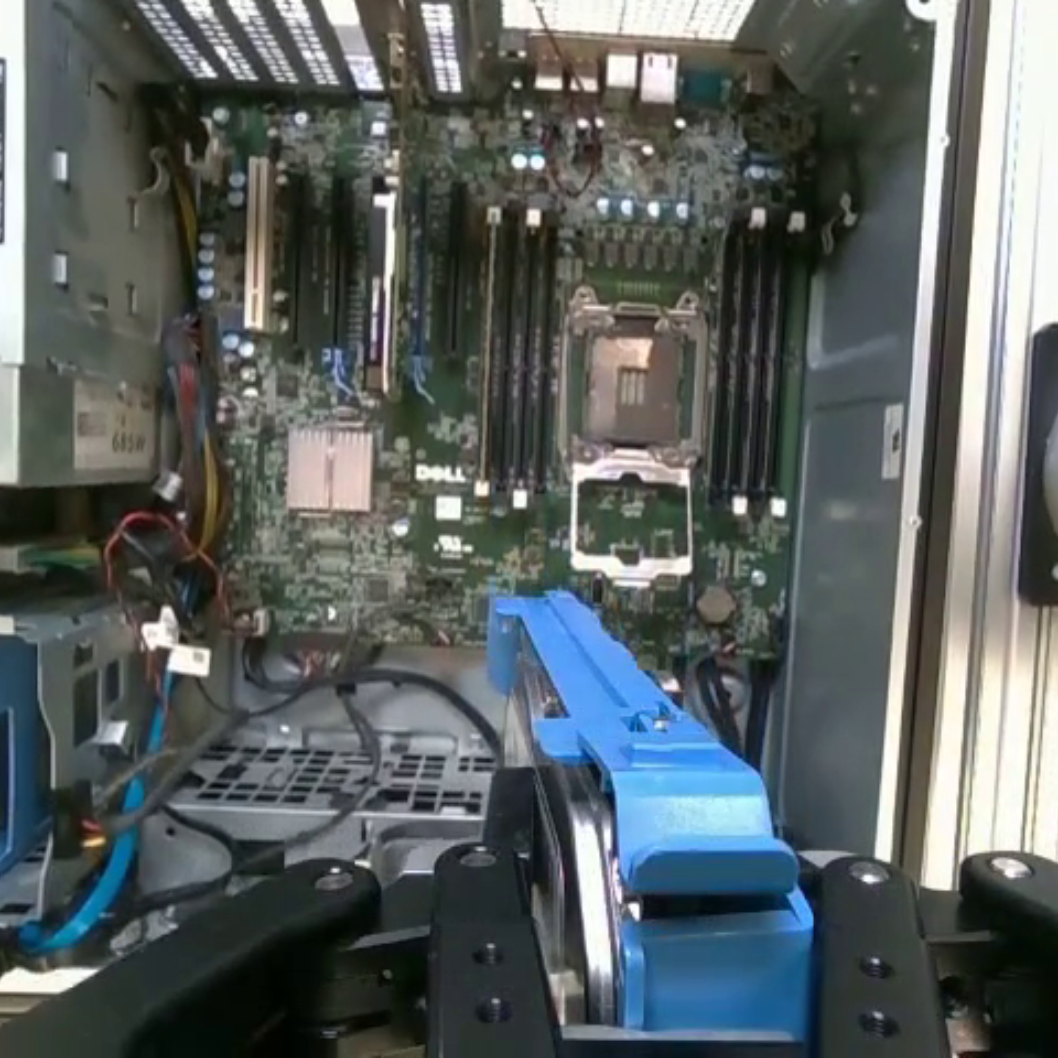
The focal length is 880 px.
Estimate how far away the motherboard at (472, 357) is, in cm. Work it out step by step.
Real size ≈ 31.2 cm
Edge pixels: (215, 344), (801, 375)
Size in pixels = √((801 - 215)² + (375 - 344)²) = 587 px
Depth = focal length · real size / size in pixels = 880 · 31.2 / 587 = 46.8 cm
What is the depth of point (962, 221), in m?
0.326
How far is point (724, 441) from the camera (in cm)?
47.4
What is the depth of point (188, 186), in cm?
44.3
